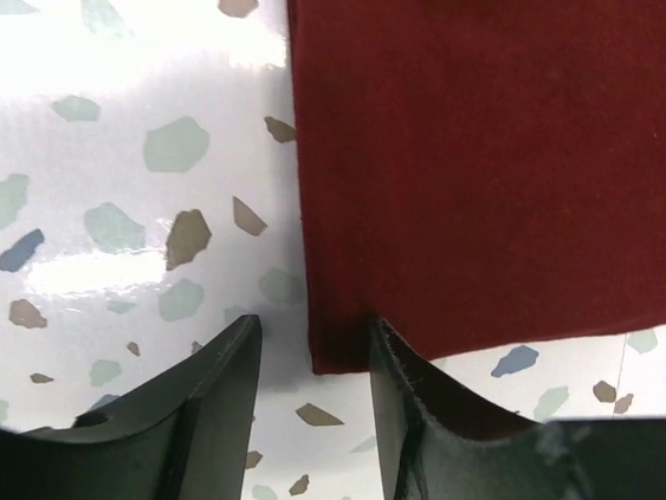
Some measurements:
In the actual world, point (142,247) is how far from the glossy table at (84,62)? No need to be exact.

It comes to 5 centimetres.

Tell me how far into the scene the glossy table at (84,62) sits, measured from the camera. No need to be exact.

Its depth is about 12 centimetres.

how far is it point (163,280) to point (469,293)
No need to be exact.

Somewhere around 10 centimetres.

Compared with point (483,273), is point (550,434) closer to the camera? Return a boolean.

True

